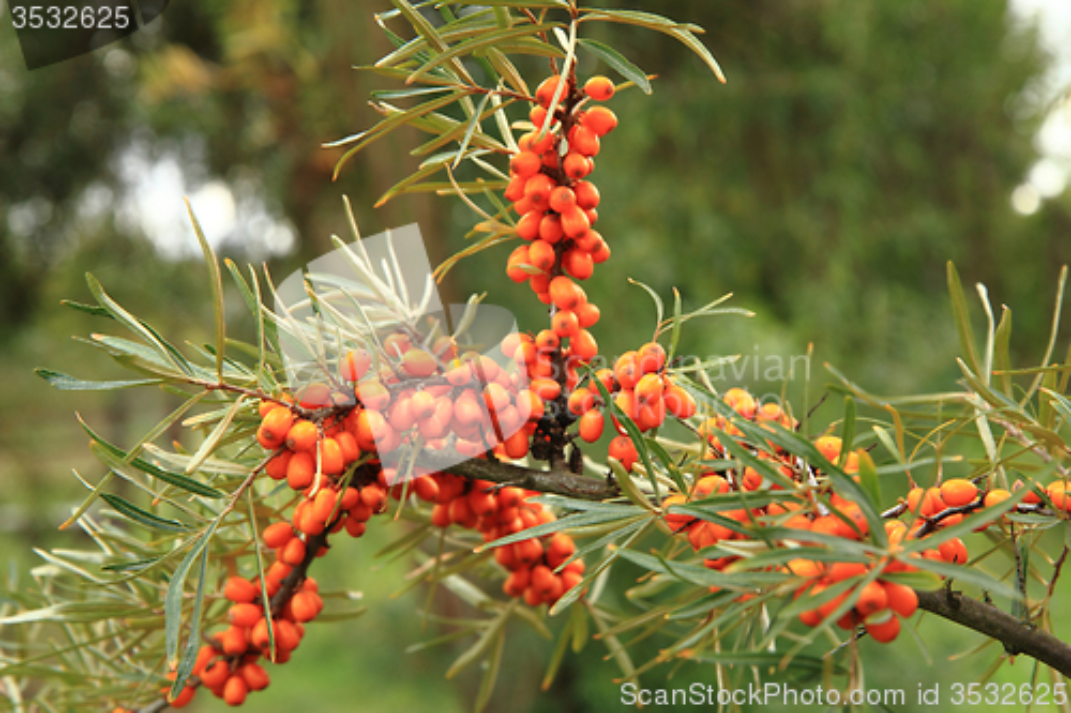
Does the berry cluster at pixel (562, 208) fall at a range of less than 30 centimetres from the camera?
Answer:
yep
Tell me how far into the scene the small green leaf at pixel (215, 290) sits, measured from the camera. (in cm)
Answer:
20.5 centimetres
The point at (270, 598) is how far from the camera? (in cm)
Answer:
27.8 centimetres
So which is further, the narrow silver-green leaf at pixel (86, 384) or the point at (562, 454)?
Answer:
the point at (562, 454)
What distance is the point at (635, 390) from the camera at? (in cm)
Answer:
24.1 centimetres
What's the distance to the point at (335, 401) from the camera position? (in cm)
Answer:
23.8 centimetres
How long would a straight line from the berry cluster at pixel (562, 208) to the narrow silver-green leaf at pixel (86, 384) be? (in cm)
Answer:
13.3 centimetres
